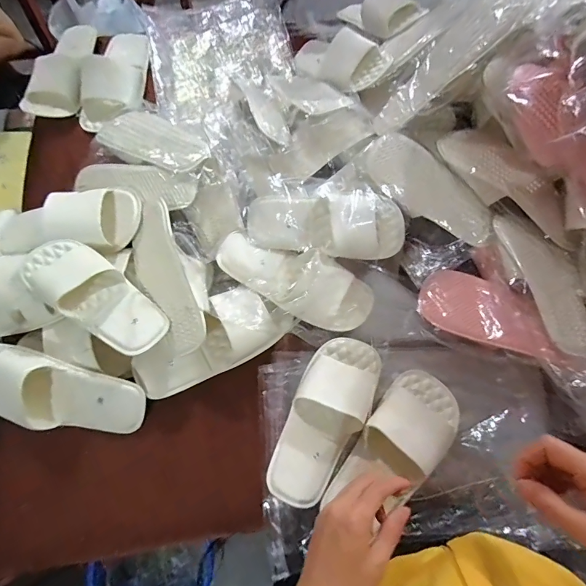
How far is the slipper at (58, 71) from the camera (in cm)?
76.1
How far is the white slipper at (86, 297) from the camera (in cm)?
52.7
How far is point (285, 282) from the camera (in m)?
0.535
